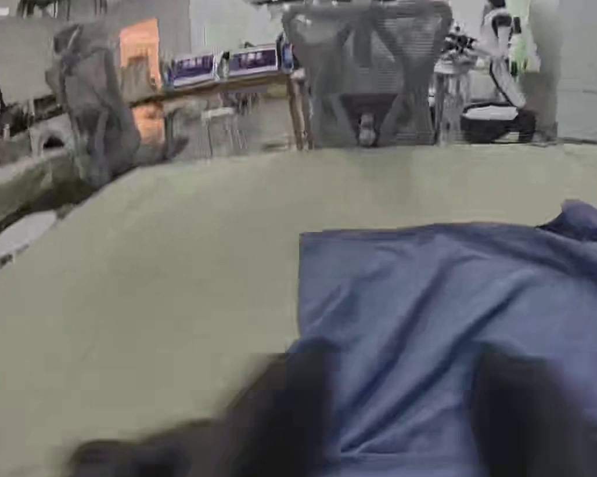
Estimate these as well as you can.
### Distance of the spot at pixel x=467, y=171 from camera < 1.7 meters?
Yes

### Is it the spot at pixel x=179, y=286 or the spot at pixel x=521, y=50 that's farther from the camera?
spot at pixel x=521, y=50

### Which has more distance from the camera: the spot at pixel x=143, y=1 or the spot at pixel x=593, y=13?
spot at pixel x=143, y=1

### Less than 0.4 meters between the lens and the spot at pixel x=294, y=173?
No

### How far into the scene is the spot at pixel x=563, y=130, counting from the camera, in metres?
2.31

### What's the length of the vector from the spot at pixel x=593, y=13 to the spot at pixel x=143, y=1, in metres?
7.86

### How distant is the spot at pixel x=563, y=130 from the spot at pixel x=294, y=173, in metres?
2.99

